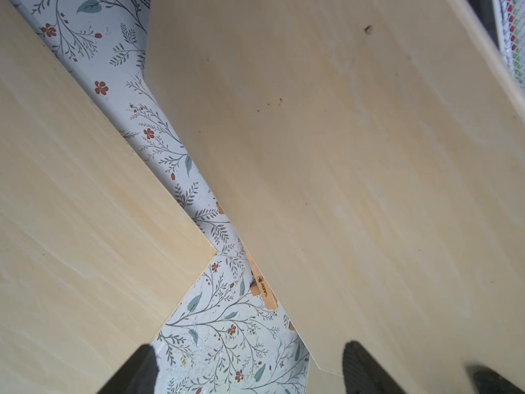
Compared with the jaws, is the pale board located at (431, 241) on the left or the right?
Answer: right
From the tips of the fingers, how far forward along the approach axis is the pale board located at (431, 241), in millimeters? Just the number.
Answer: 65
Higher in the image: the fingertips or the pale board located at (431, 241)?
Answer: the pale board located at (431, 241)
